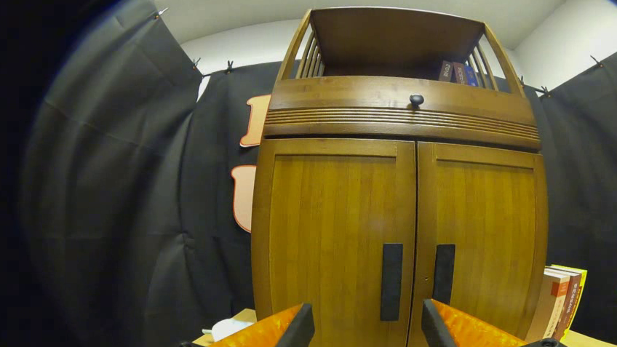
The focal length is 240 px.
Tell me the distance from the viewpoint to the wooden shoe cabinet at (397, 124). 38.3 centimeters
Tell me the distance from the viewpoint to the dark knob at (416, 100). 36.7 centimeters
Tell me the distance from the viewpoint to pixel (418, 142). 36.4 centimeters
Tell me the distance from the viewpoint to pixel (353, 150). 38.7 centimeters
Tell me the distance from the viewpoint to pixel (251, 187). 95.4 centimeters
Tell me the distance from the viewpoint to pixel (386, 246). 30.7 centimeters
